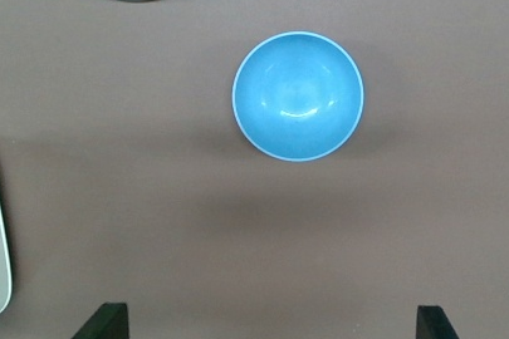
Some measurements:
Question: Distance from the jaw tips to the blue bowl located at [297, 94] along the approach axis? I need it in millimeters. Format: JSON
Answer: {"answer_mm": 385}

